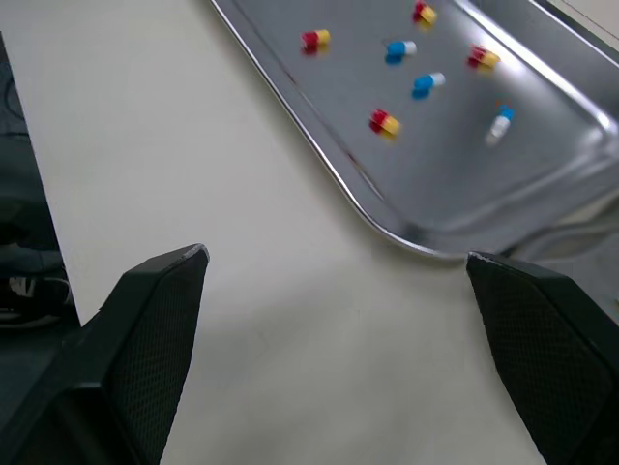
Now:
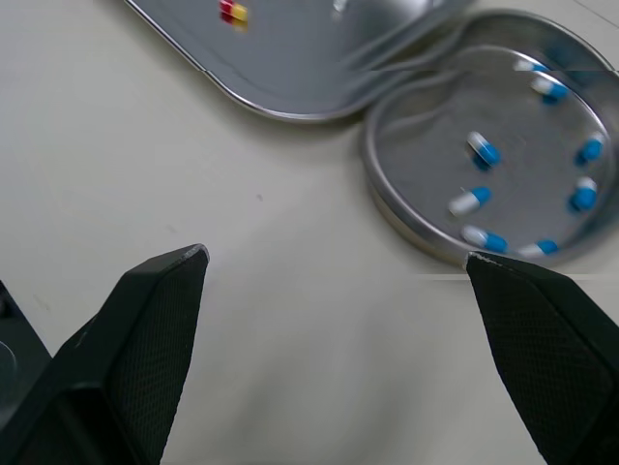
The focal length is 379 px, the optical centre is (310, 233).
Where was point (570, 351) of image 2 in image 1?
on the gripper
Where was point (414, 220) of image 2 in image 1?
hidden
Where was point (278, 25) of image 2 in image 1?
[427, 143]
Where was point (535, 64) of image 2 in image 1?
out of view
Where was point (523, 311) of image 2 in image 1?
on the gripper
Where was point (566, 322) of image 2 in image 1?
on the gripper
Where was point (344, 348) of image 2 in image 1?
out of view
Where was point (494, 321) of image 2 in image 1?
on the gripper
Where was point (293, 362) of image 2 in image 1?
out of view
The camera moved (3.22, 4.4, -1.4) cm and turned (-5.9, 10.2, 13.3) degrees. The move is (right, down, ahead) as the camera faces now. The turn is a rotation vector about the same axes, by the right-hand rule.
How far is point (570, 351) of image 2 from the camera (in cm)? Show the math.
In image 1: it moves with the camera, so can't triangulate
Depth by eye: about 6.2 cm
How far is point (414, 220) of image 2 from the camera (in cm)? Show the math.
In image 1: hidden, so can't triangulate
Depth by eye: about 15.7 cm
